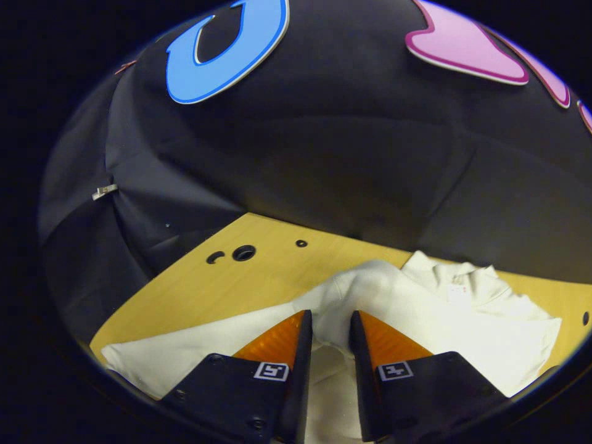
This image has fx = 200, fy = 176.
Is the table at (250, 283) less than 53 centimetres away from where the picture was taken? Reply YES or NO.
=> YES
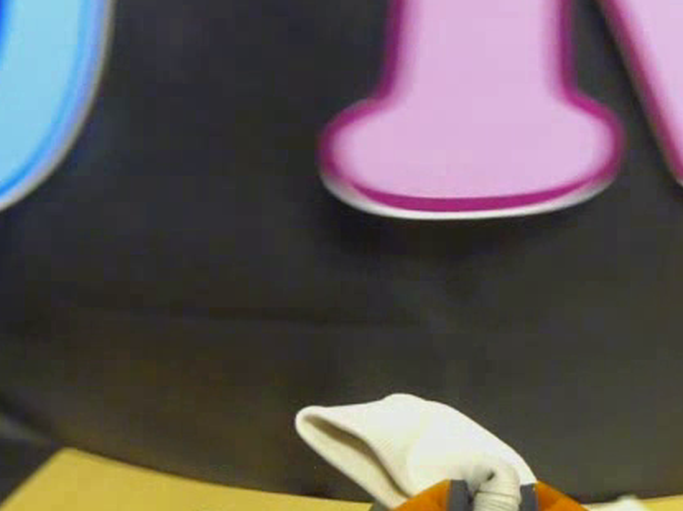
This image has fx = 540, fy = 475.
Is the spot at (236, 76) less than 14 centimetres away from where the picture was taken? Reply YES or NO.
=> NO
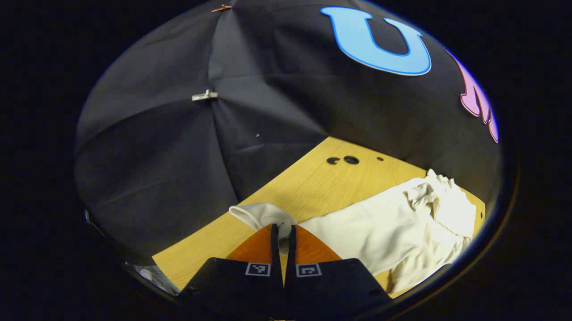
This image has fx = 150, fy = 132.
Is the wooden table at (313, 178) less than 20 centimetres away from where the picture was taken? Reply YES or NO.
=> NO
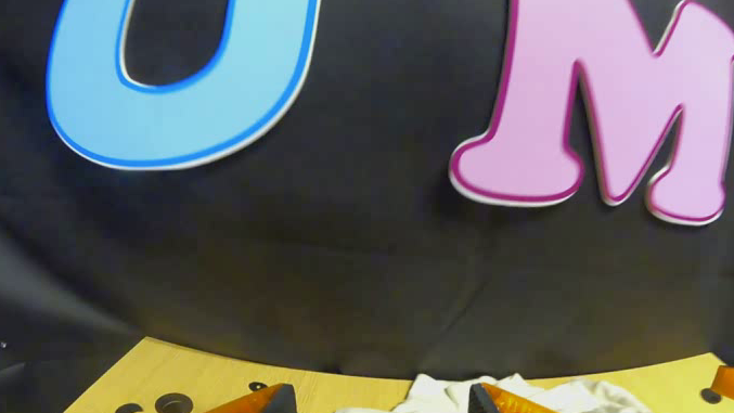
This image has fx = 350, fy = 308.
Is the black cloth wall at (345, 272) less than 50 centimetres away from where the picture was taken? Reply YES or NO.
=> YES
